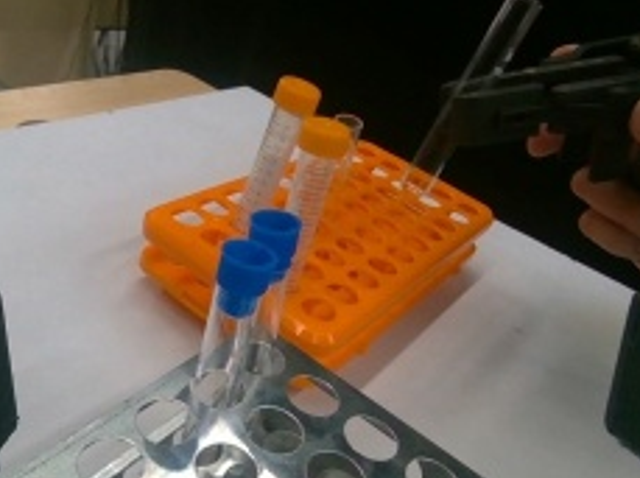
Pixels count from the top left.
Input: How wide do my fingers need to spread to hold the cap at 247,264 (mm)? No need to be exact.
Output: I'd say 14 millimetres.
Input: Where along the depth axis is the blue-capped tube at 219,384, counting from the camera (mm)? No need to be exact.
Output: The camera is 199 millimetres from the blue-capped tube at 219,384.
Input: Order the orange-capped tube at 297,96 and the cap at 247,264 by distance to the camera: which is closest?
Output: The cap, by the look of it.
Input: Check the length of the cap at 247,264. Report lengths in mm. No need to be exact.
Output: Maybe 23 millimetres.
